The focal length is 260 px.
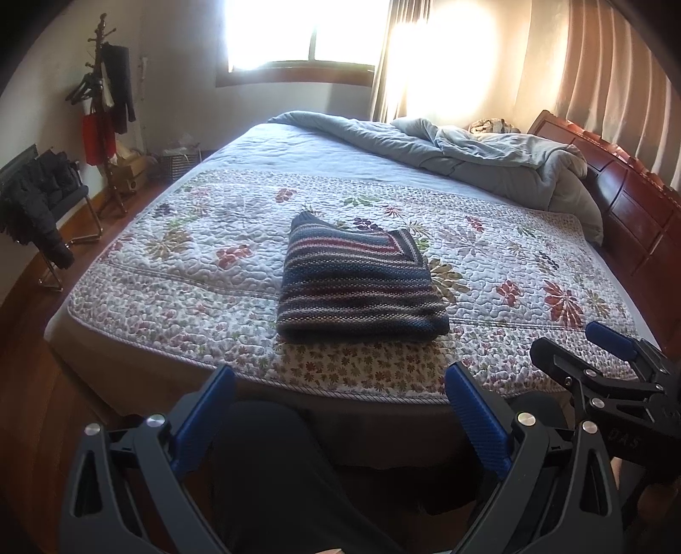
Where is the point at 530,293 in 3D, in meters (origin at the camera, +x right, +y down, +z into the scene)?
(0.420, 0.009, 0.468)

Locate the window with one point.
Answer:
[297, 33]

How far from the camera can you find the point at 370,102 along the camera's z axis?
5.372 feet

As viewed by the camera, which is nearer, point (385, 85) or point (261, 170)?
point (261, 170)

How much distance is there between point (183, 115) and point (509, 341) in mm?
2730

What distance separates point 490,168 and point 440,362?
924mm

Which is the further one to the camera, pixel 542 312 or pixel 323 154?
pixel 323 154

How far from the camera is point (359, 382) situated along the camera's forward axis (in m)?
0.33

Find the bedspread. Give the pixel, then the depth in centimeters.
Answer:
(204, 255), 46.9 centimeters

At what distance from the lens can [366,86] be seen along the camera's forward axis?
1561 mm

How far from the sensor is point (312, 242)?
0.42 metres

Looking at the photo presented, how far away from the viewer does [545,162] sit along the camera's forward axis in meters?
0.76

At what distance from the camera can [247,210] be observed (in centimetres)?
63.0

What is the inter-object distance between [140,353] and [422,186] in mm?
973

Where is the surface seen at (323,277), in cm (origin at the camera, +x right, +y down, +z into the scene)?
(-2.4, -1.8, 38.2)

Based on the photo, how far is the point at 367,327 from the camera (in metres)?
0.35

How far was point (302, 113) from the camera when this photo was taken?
137.9cm

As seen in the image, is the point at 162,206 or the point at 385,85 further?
the point at 385,85

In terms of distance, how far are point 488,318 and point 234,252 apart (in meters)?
0.50
